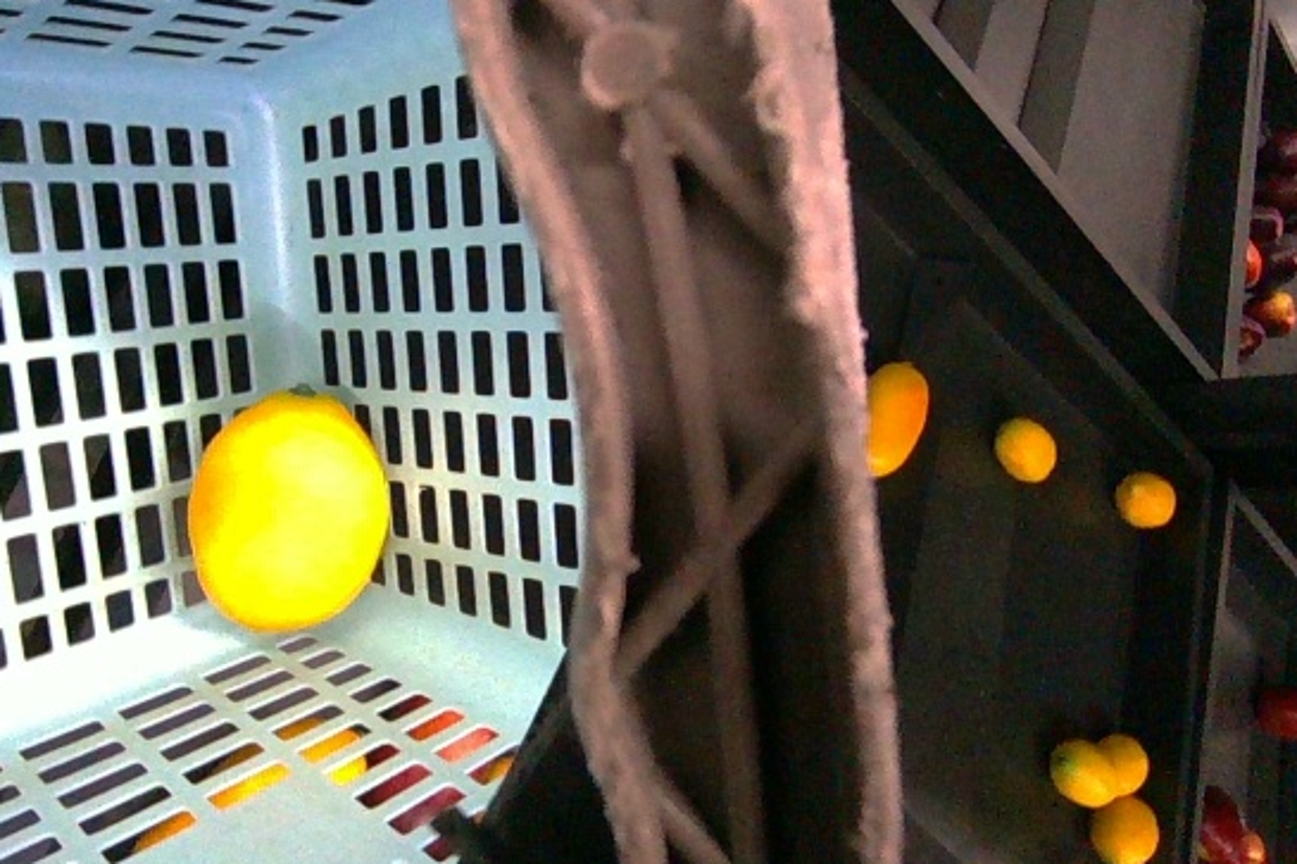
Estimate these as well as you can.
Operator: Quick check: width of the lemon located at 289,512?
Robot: Approximately 63 mm
